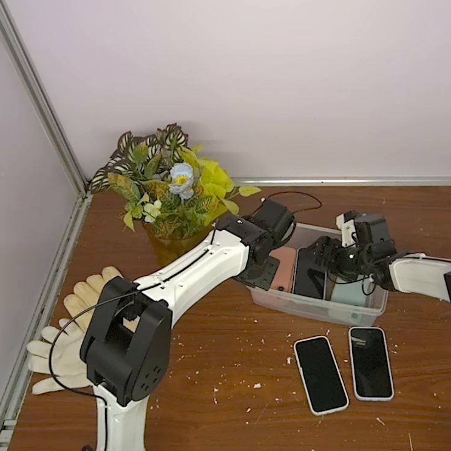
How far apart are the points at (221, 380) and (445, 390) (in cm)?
44.5
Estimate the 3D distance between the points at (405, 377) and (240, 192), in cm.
50.2
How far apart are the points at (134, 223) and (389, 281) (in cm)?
49.3
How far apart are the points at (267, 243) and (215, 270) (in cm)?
12.8
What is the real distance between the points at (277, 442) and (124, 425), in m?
0.35
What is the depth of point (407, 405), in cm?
85.6
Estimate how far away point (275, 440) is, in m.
0.82
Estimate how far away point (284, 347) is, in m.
0.93
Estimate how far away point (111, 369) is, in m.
0.52
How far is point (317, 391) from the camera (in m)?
0.87
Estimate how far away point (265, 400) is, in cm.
85.9
